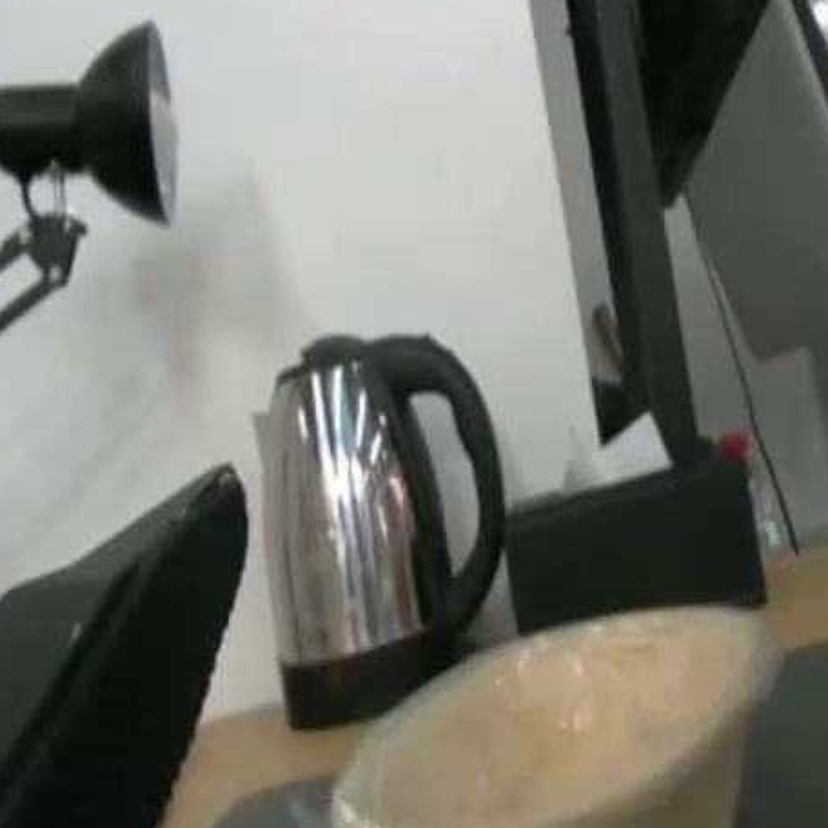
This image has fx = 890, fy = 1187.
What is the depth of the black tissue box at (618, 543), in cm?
74.0
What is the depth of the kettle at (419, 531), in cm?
75.2
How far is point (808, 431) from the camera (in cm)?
277.4
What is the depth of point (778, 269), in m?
1.97
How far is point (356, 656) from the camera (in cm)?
73.2
